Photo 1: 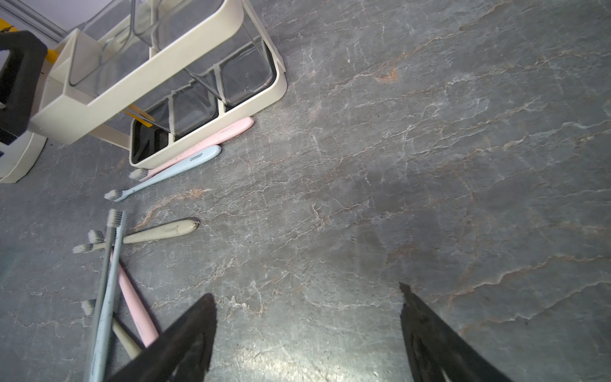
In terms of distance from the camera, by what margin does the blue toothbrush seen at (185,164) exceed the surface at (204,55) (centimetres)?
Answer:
8.1 centimeters
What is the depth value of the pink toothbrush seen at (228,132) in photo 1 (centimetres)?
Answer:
25.0 centimeters
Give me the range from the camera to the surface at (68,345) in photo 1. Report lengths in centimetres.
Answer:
26.7 centimeters
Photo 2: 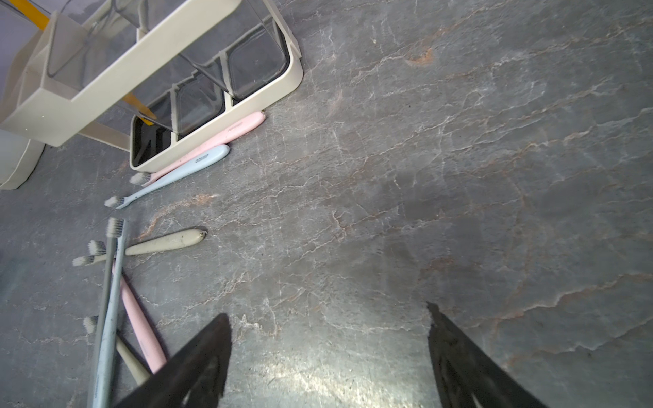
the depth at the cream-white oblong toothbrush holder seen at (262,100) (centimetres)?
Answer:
22.5 centimeters
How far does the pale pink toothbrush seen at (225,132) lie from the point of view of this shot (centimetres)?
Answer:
23.9 centimeters
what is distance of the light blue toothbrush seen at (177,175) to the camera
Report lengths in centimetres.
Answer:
25.5 centimeters
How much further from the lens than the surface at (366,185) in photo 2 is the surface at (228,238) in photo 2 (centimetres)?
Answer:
4.0 centimeters
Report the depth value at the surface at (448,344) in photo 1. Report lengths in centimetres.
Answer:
6.6 centimeters
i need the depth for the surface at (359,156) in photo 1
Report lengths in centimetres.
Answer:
19.6 centimeters
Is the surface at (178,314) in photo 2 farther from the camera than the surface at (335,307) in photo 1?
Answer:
yes
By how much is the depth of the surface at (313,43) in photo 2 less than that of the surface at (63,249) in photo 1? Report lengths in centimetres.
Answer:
9.1 centimeters
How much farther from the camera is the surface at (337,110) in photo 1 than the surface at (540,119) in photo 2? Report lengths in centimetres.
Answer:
7.0 centimeters
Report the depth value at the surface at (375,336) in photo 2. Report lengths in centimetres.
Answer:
15.4 centimeters
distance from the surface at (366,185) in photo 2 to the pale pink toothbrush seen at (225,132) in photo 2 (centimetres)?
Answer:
15.9 centimeters
